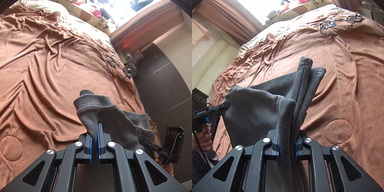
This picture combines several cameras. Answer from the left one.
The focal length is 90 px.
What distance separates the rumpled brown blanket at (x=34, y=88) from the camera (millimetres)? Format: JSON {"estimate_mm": 198}
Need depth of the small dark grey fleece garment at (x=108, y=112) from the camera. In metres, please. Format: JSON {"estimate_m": 0.125}
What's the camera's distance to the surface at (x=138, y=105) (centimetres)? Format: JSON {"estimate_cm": 64.1}
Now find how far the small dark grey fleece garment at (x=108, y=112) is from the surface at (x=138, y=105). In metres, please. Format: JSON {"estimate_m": 0.603}
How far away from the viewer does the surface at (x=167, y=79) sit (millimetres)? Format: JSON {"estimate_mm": 1185}
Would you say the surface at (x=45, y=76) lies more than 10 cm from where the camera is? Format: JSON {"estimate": true}
